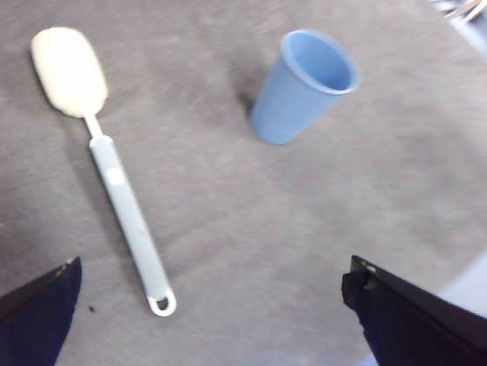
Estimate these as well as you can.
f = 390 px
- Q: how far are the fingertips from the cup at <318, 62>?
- About 13.8 in from the cup at <318, 62>.
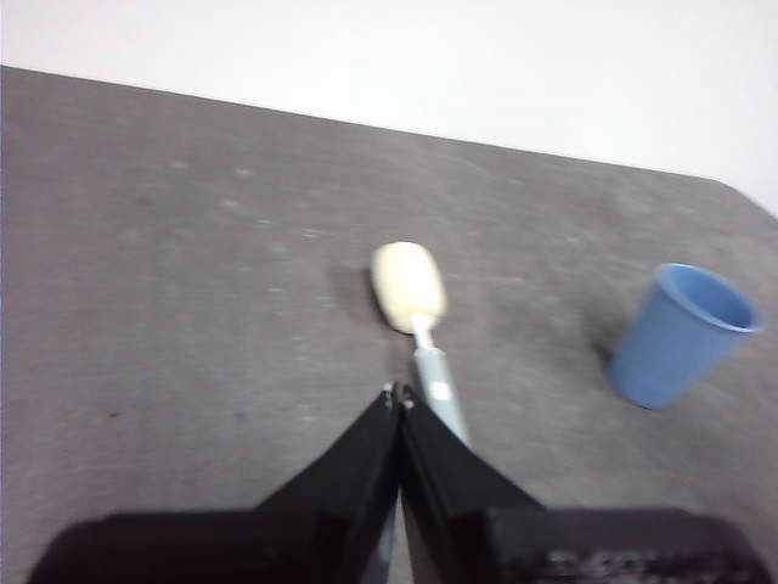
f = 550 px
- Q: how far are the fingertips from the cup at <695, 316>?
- About 14.1 in from the cup at <695, 316>.
